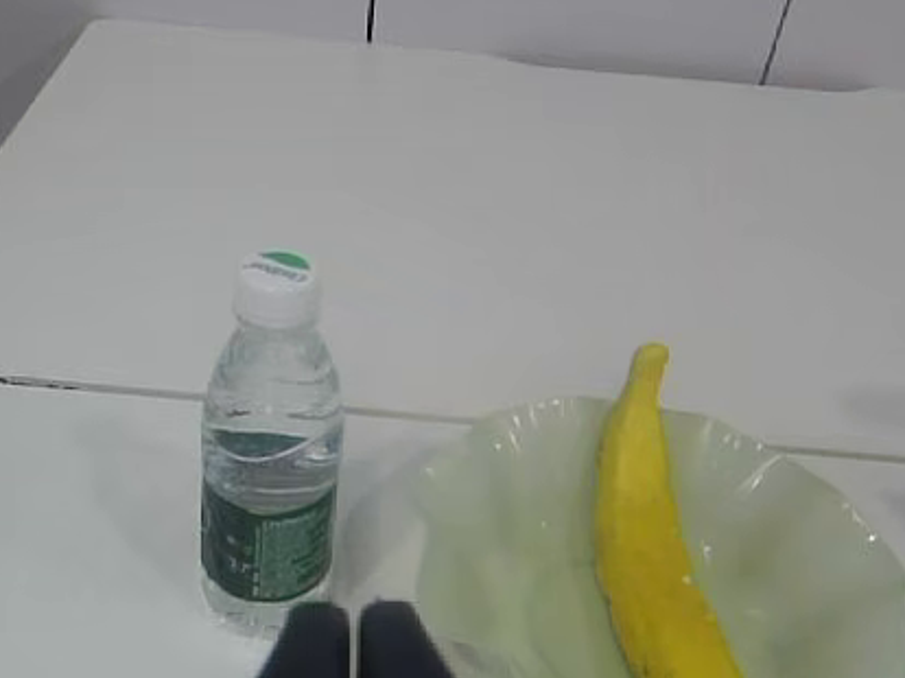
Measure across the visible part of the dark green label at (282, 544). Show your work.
Physical size ≈ 5.4 cm
Edge pixels: (202, 541), (330, 547)
Size in the image = √((330 − 202)² + (547 − 541)²) = 128 px
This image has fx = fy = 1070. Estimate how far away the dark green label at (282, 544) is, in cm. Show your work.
Depth = focal length × physical size / size in the image = 1070 × 5.4 / 128 = 45.1 cm
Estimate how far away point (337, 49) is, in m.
1.070
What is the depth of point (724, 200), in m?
0.869
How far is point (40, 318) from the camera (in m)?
0.666
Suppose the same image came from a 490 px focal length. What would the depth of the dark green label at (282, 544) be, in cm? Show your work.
Depth = focal length × physical size / size in the image = 490 × 5.4 / 128 = 20.7 cm
